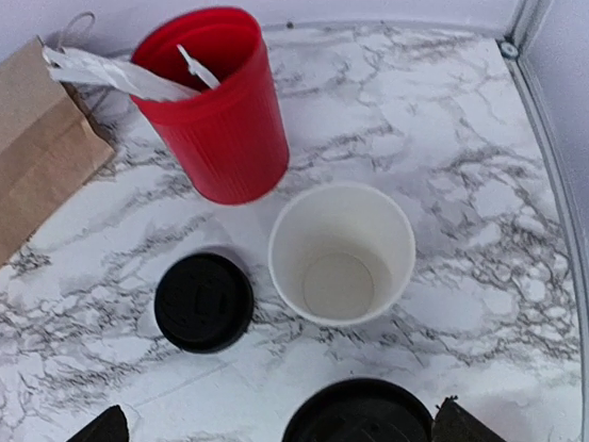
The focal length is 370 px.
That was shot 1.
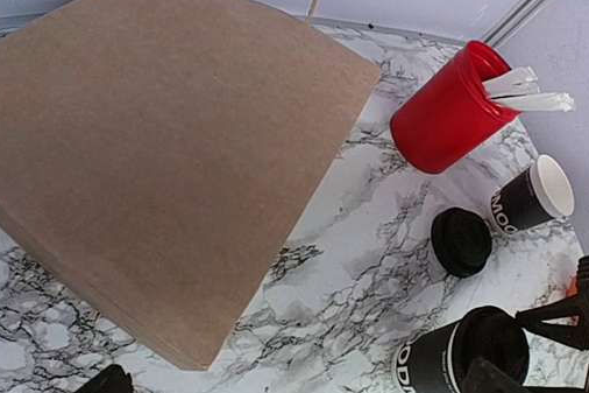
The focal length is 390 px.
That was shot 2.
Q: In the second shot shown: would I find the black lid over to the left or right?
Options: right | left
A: right
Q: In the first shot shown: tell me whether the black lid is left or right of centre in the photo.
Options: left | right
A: left
